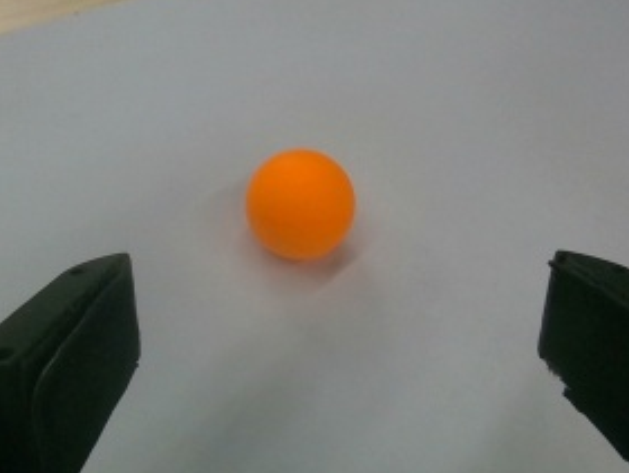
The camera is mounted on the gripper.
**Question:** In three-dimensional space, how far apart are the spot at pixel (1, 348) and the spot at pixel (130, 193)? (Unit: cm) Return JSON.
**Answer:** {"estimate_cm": 14}

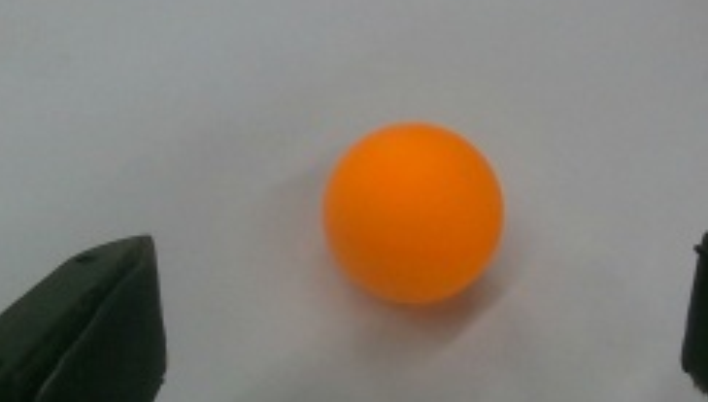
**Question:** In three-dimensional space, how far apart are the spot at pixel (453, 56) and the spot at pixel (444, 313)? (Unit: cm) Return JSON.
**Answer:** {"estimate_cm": 9}

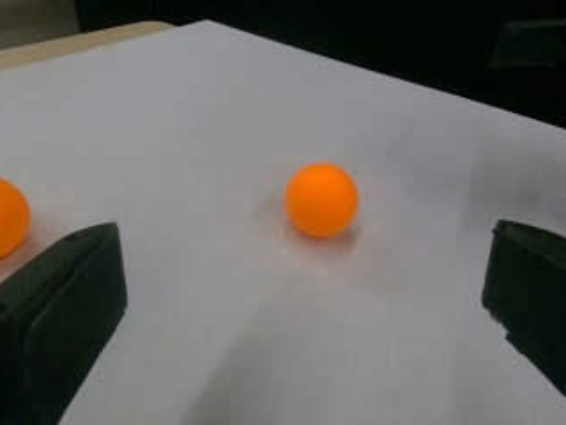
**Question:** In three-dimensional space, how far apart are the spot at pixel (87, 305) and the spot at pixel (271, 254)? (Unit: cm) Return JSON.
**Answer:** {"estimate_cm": 14}

